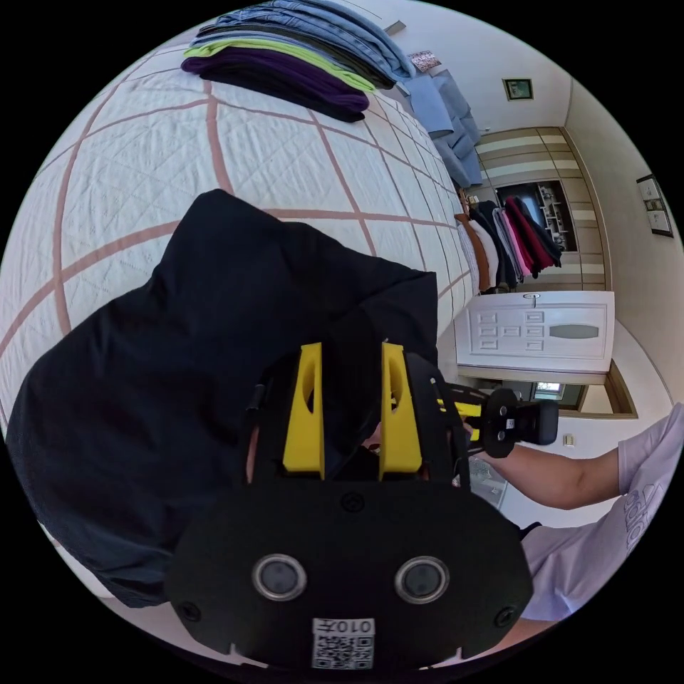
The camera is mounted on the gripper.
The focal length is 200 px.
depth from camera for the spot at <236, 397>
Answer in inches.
I'd say 5.4 inches.
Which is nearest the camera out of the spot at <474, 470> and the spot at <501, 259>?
The spot at <501, 259> is the nearer one.
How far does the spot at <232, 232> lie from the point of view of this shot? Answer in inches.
Somewhere near 4.5 inches.
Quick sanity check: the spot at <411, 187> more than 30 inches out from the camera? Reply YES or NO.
NO.
